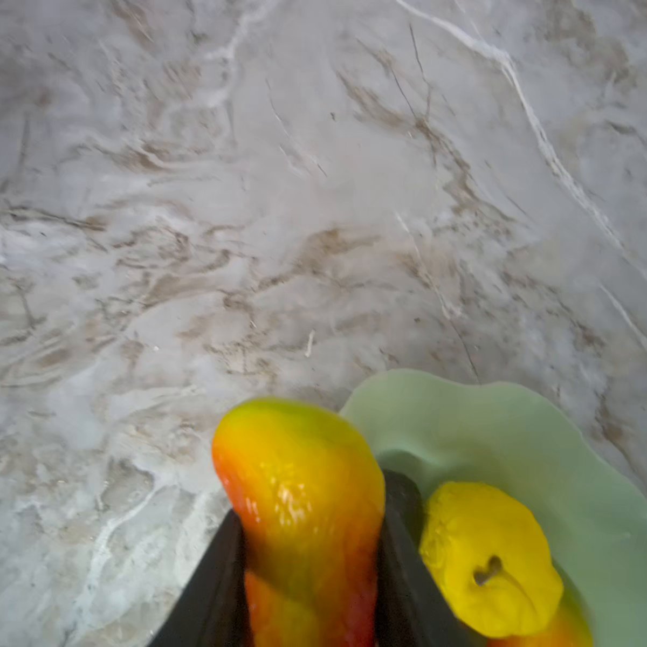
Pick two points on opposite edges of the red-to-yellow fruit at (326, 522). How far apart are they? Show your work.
Actual size ≈ 3.2 cm
Edge pixels: (242, 522), (381, 522)
Apparent size = 381 − 242 = 139 px
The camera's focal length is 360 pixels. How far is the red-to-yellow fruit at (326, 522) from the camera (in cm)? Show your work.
Depth = focal length × actual size / apparent size = 360 × 3.2 / 139 = 8.3 cm
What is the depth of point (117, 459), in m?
0.24
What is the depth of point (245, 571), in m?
0.08
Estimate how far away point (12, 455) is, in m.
0.24
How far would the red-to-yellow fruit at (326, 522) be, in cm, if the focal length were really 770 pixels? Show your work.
Depth = focal length × actual size / apparent size = 770 × 3.2 / 139 = 17.7 cm
